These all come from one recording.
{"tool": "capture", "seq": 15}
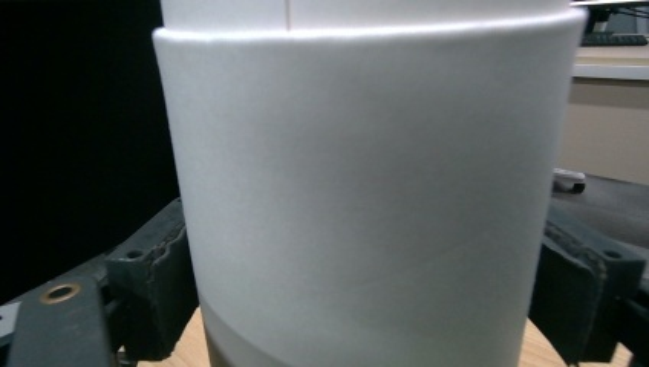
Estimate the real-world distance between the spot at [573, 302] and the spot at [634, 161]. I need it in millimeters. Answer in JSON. {"estimate_mm": 1497}
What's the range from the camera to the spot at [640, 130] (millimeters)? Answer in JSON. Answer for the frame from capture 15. {"estimate_mm": 1102}
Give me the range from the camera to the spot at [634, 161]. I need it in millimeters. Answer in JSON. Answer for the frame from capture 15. {"estimate_mm": 1150}
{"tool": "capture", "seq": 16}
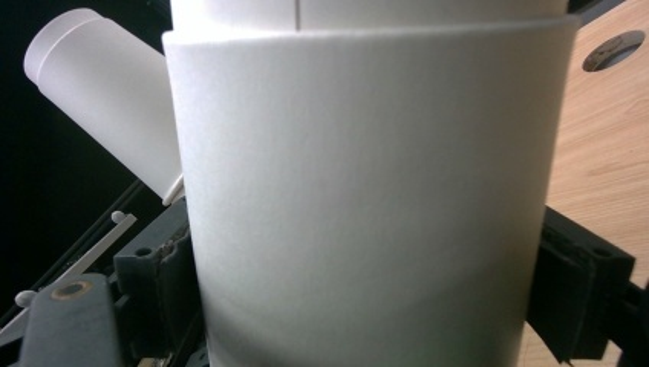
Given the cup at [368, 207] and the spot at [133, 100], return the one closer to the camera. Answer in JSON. {"estimate": "cup at [368, 207]"}
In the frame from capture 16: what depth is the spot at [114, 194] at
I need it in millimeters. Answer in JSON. {"estimate_mm": 1267}
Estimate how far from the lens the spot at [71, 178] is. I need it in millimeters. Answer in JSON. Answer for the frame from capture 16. {"estimate_mm": 1211}
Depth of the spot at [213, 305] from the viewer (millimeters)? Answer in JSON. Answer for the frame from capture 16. {"estimate_mm": 69}
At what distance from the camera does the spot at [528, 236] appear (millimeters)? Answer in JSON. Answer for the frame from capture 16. {"estimate_mm": 63}
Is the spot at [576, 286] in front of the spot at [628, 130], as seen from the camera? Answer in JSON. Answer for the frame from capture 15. {"estimate": true}
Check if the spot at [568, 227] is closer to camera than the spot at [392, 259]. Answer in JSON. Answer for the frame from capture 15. {"estimate": false}
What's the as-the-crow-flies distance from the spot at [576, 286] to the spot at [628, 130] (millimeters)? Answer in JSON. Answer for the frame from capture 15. {"estimate_mm": 1453}
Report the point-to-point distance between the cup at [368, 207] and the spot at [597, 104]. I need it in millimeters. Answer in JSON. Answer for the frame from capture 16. {"estimate_mm": 348}
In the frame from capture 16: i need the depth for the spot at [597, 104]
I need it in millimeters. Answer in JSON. {"estimate_mm": 295}
